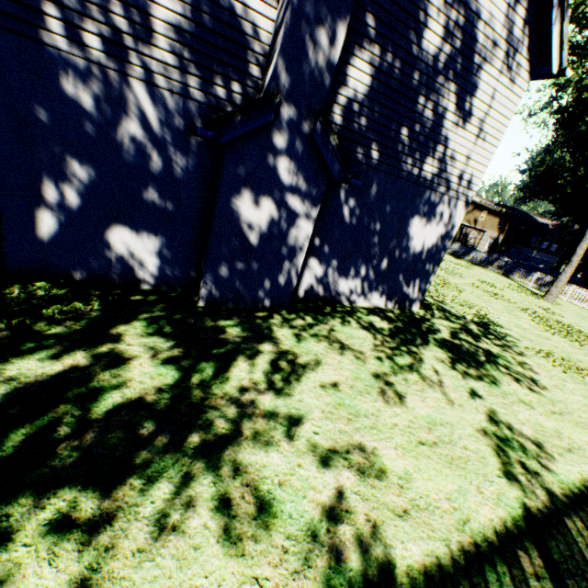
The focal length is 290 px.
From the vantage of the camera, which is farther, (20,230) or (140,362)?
(20,230)

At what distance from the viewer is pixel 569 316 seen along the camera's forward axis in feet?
54.9

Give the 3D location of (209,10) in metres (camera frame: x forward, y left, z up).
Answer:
(4.47, 1.28, 4.31)

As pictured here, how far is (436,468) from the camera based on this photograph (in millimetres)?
3832

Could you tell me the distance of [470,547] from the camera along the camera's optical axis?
301 cm

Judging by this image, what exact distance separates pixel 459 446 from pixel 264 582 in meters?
3.35

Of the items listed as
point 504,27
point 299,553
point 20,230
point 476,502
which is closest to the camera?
point 299,553

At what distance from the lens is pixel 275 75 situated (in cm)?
467

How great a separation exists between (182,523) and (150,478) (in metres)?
0.52

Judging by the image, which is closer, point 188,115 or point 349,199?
point 188,115

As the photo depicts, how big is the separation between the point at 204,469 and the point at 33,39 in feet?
19.2

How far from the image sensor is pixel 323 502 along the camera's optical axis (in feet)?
9.85

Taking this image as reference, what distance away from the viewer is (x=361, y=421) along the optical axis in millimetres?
4230

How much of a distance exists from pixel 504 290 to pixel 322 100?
62.0 ft

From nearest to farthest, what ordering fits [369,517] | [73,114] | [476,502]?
1. [369,517]
2. [476,502]
3. [73,114]

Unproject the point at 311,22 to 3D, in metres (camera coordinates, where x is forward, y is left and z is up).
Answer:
(4.54, -0.28, 4.19)

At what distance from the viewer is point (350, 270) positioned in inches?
310

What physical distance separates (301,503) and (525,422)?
16.1 feet

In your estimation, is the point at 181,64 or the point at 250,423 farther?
the point at 181,64

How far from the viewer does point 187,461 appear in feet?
9.79

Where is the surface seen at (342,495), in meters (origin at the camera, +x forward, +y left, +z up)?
(3.12, -0.51, -2.14)

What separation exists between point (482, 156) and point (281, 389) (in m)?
8.11

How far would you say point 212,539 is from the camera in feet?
8.03
